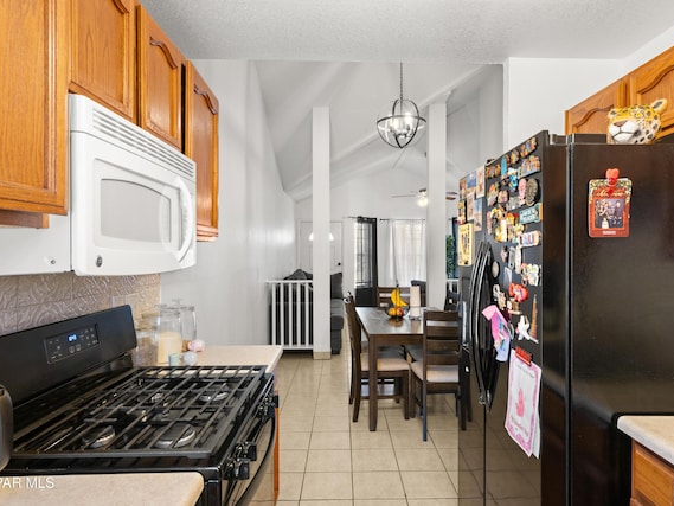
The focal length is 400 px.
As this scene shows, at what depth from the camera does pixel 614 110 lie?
4.51 ft

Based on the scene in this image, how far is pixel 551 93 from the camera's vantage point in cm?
239

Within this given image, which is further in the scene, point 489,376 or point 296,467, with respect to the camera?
point 296,467

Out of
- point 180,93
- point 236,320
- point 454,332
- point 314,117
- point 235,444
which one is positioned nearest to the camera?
point 235,444

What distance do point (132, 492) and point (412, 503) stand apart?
70.4 inches

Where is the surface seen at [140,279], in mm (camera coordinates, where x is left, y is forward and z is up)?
(920, 1909, -122)

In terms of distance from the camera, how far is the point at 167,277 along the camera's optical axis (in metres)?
2.16

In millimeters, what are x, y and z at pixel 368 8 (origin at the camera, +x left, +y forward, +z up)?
(-150, 1852, 1132)

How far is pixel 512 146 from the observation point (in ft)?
7.73

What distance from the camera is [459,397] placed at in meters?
2.14

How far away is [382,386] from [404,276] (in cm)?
582

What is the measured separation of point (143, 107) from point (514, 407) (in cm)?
166

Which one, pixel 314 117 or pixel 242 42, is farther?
pixel 314 117

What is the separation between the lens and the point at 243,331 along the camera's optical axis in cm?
372

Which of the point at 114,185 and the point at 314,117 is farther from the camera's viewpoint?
the point at 314,117

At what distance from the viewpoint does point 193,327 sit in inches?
81.3

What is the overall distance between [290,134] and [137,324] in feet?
15.6

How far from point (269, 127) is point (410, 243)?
4.99 m

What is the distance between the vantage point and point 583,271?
1.27 m

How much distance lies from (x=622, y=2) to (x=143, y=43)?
6.71ft

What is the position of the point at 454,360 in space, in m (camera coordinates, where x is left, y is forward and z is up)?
(-0.83, 2.80, -0.76)

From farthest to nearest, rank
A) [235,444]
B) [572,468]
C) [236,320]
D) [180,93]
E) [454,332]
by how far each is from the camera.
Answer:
[236,320], [454,332], [180,93], [572,468], [235,444]

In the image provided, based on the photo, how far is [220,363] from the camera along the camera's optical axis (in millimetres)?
1846
